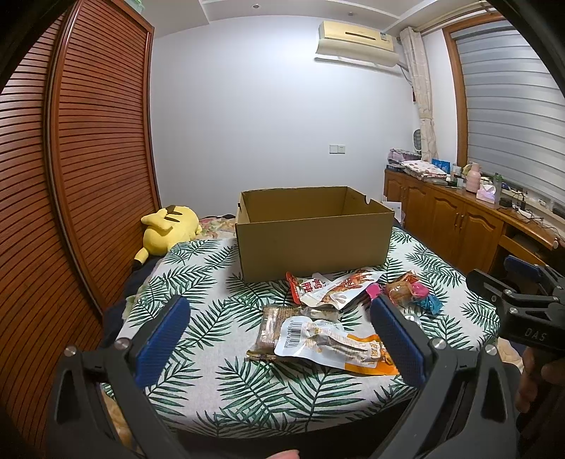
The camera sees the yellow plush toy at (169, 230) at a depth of 95 centimetres.
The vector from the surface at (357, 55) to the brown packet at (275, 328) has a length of 248 centimetres.
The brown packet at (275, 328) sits 27 centimetres from the camera.
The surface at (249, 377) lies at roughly 22 centimetres from the camera.
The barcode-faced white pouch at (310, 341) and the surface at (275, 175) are 202 centimetres apart.
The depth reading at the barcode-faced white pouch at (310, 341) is 23 centimetres.
